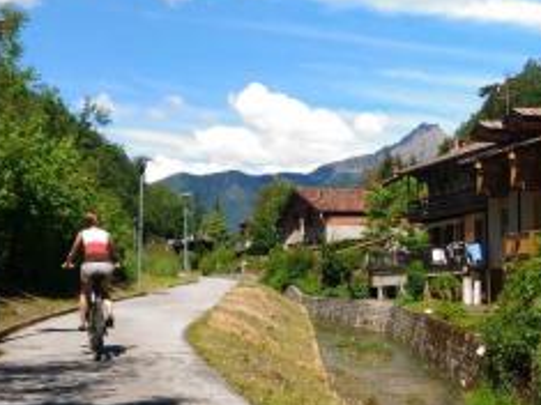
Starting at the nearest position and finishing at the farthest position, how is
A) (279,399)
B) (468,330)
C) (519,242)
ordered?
(279,399), (468,330), (519,242)

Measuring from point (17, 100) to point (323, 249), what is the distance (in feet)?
79.3

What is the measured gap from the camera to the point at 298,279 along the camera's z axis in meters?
63.9

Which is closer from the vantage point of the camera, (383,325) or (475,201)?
(383,325)

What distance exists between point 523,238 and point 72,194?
55.7ft

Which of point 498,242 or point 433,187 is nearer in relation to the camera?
point 498,242

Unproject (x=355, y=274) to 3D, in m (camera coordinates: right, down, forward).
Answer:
(4.41, 3.75, 56.85)

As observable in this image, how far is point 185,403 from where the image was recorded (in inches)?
468

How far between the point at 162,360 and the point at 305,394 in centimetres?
208

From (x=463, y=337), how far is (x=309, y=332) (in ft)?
36.4

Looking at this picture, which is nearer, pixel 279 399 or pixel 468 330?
pixel 279 399

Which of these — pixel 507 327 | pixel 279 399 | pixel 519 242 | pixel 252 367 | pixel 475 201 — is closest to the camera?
pixel 279 399

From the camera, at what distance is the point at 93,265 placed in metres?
15.0

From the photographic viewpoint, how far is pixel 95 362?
15.0 m

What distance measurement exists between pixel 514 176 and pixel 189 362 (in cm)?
2840

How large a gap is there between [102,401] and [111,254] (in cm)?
371

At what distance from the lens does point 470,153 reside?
53.2 m

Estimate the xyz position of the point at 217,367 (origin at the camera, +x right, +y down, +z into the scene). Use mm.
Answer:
(-720, 2251, 15100)

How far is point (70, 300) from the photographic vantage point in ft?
104

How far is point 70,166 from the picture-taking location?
3658 cm

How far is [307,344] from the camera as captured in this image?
31834 millimetres

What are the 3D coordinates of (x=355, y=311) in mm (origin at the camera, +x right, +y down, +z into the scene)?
(3532, 4531, 45521)

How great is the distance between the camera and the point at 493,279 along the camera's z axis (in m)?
48.3
